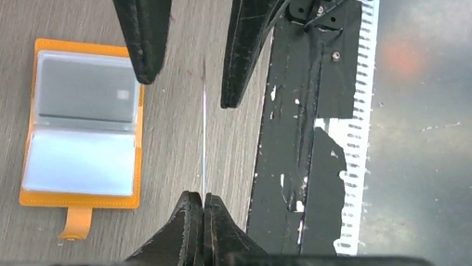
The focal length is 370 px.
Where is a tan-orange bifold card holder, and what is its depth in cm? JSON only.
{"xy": [84, 153], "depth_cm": 33.4}
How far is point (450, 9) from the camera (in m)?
0.462
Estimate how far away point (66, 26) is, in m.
0.356
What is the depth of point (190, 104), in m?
0.375
